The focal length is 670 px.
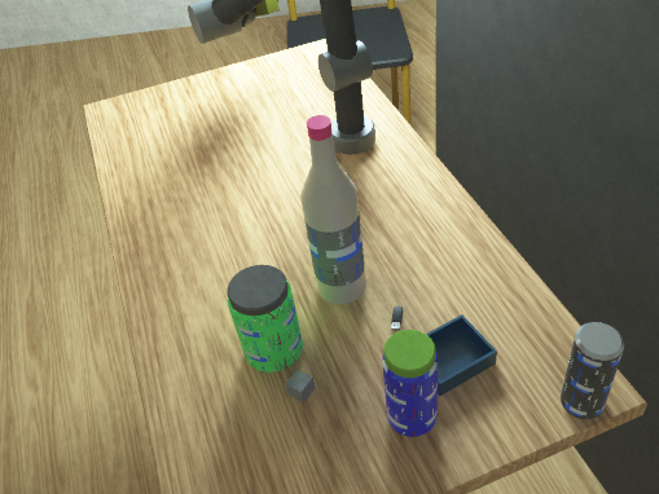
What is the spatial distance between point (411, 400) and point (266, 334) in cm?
20.7

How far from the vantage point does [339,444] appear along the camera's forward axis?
84.4 centimetres

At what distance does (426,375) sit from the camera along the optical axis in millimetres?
752

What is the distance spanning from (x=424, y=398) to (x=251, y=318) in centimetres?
23.4

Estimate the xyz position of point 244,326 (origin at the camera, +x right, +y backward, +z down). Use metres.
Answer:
(-0.109, -0.861, 0.101)

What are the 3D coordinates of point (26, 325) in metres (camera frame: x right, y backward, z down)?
(-0.993, -2.234, 0.257)

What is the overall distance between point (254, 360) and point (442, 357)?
254 millimetres

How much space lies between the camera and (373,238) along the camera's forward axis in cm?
109.3

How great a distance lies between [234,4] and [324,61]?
0.577 ft

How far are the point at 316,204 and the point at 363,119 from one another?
41.6cm

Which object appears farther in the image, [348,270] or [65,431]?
[65,431]

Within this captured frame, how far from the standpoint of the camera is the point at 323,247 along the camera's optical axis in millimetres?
922

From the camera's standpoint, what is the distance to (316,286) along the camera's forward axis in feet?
3.39

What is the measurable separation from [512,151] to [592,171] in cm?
29.1

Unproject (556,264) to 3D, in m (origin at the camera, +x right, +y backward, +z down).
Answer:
(0.511, -1.503, 0.040)

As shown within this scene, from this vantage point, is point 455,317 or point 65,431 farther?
point 65,431

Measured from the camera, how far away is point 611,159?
1.19 meters

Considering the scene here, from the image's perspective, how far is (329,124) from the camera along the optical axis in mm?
811

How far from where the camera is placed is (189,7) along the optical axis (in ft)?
3.79

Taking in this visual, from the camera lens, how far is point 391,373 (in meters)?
0.76
